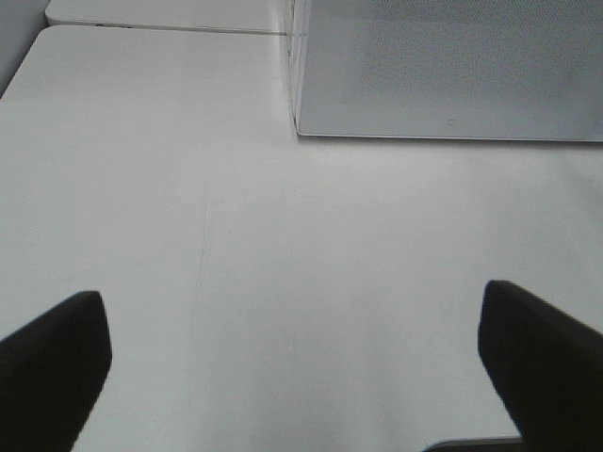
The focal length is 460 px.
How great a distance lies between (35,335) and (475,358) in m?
0.355

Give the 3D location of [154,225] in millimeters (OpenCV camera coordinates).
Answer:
(-138, 19, 442)

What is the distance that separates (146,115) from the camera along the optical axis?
1.788 feet

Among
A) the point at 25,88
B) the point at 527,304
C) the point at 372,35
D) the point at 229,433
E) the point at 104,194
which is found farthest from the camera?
the point at 25,88

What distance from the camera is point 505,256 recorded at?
17.28 inches

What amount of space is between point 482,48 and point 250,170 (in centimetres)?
25.6

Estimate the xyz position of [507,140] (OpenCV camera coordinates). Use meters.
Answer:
(0.240, -0.075, 0.542)

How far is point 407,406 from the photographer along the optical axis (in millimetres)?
347

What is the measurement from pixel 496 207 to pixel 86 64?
0.525 metres

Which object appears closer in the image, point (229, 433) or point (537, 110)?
point (229, 433)

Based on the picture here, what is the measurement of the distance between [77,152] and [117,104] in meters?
0.085

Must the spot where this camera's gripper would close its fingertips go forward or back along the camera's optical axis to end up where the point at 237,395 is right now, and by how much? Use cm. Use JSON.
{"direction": "forward", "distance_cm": 22.3}

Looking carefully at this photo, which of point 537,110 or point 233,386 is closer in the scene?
point 233,386

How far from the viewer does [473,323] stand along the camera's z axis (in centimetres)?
39.4

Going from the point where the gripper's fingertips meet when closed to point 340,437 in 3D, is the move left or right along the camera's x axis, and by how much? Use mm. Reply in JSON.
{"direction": "right", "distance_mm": 29}

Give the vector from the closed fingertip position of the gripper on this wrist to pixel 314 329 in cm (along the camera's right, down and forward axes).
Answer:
(1.2, 7.0, 26.2)

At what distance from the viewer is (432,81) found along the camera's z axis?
0.463 metres

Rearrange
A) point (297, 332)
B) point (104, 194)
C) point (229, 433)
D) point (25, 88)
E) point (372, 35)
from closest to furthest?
1. point (229, 433)
2. point (297, 332)
3. point (372, 35)
4. point (104, 194)
5. point (25, 88)

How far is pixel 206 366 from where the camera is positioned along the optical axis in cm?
35.7

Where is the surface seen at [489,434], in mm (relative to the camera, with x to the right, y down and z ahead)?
(137, 166, 339)

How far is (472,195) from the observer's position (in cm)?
48.8

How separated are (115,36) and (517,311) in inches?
26.58

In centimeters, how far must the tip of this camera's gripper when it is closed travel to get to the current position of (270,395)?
25.1

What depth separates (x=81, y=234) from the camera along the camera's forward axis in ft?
1.411

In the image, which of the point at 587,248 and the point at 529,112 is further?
the point at 529,112

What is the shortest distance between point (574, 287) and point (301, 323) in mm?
248

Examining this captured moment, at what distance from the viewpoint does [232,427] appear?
1.081 feet
